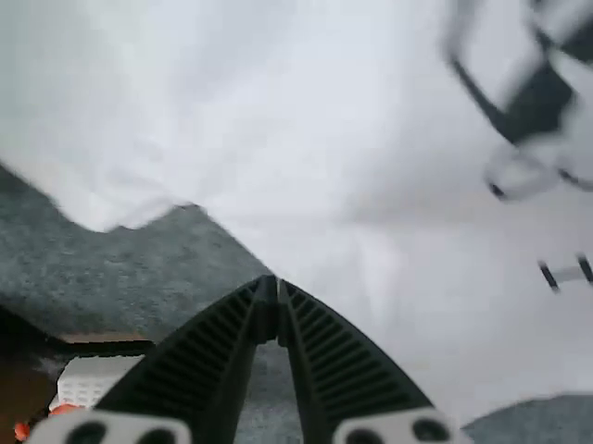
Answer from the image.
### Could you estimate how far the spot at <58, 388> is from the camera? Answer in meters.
0.255

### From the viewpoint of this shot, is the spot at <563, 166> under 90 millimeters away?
no

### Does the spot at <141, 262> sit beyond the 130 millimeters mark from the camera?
yes

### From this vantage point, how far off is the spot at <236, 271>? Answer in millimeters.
205

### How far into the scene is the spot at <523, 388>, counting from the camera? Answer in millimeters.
231

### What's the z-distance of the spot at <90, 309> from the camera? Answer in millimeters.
234

